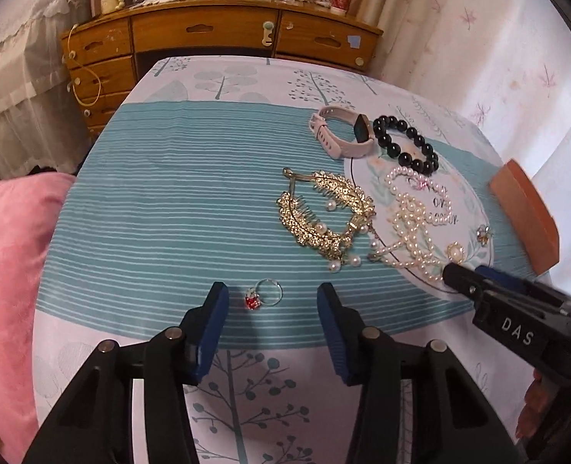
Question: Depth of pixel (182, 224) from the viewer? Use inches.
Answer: 5.8 in.

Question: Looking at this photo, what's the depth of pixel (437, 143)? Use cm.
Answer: 29.1 cm.

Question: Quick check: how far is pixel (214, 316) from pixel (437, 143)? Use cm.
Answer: 37.4 cm.

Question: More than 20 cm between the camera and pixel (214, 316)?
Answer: No.

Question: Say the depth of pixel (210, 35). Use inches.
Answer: 22.0 in.

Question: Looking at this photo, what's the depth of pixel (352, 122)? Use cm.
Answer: 24.0 cm.

